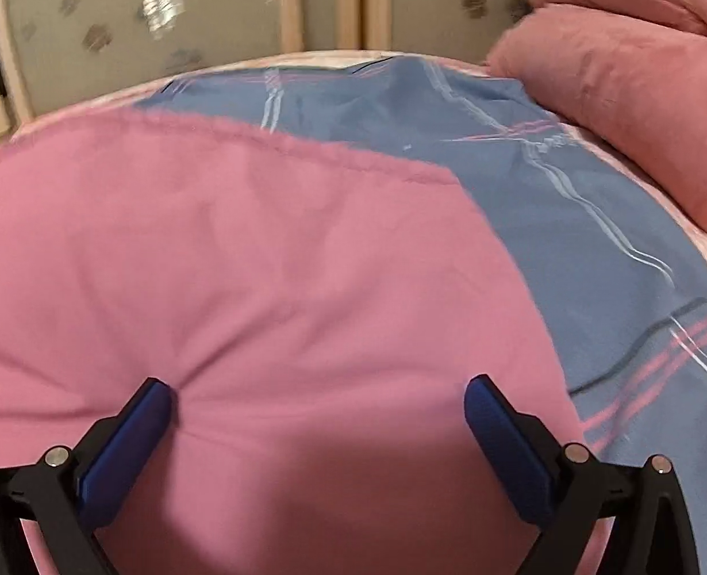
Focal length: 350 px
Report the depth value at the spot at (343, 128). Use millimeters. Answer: 374 mm
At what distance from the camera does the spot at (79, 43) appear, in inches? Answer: 19.7 in
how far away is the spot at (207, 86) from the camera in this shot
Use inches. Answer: 19.3 in
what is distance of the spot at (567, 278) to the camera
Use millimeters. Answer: 213 mm
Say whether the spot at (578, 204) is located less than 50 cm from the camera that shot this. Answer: yes
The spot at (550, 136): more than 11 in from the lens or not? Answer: yes
